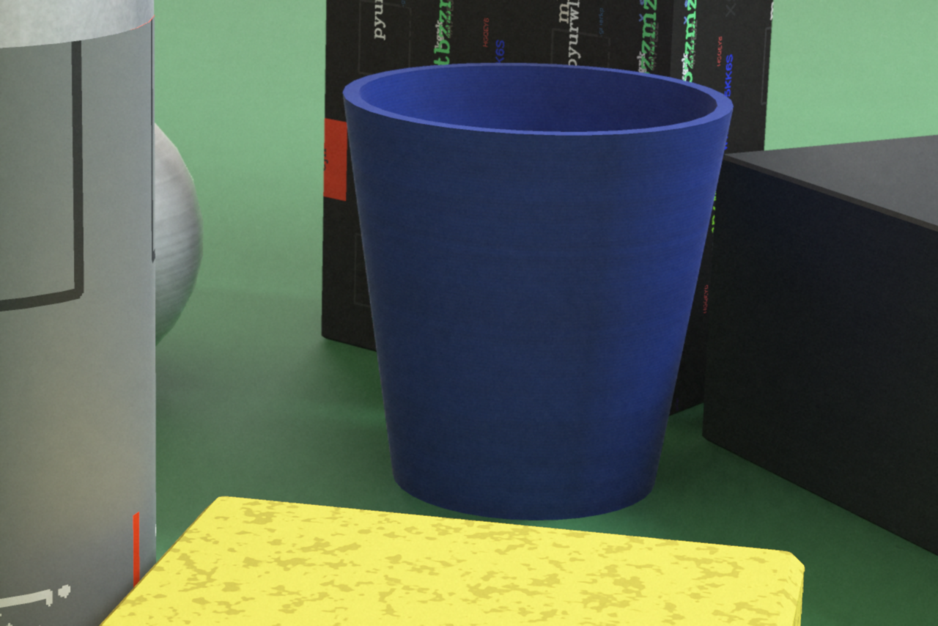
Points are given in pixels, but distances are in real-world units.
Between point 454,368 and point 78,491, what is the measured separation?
0.369 feet

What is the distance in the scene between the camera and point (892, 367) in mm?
475

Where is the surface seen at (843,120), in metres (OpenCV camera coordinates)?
(0.130, -0.067, 0.884)

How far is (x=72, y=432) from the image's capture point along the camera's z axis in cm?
37.4

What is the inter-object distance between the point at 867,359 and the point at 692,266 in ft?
0.12

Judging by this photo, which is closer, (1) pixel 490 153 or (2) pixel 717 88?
(1) pixel 490 153

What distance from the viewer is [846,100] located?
921mm

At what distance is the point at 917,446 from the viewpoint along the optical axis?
471mm

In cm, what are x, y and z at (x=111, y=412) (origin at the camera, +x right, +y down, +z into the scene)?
(-5.4, 1.5, 38.0)

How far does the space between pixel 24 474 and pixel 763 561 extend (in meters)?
0.11

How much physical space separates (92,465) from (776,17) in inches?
30.50

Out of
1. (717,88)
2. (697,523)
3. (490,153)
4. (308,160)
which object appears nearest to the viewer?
(490,153)

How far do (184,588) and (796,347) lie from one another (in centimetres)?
17.2

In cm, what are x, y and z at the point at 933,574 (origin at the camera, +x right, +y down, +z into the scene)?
(8.5, 4.8, 46.1)

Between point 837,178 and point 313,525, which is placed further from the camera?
point 837,178

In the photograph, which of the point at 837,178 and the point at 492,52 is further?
the point at 492,52

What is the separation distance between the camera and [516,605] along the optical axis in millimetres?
366

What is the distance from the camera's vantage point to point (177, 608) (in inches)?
14.21

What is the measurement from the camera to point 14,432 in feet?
1.21

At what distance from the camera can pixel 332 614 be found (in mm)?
361

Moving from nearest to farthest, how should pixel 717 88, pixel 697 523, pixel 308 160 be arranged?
pixel 697 523, pixel 717 88, pixel 308 160

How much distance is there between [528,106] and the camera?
52.1cm

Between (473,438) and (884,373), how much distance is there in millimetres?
78
